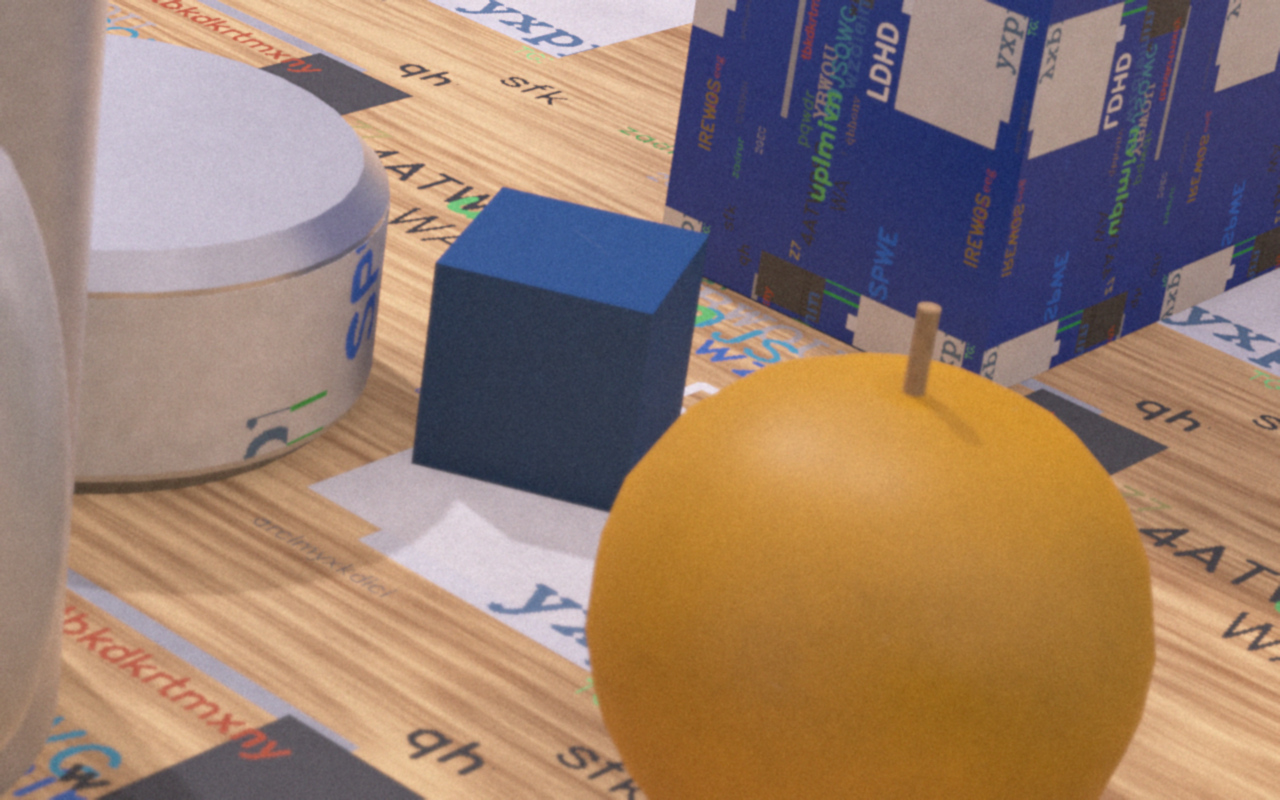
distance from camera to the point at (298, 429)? Approximately 461 millimetres
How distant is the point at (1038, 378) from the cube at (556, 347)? Approximately 97 millimetres
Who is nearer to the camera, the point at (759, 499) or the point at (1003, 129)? The point at (759, 499)
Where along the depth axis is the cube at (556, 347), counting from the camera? Approximately 459 millimetres
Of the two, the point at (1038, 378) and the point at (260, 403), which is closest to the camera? The point at (260, 403)
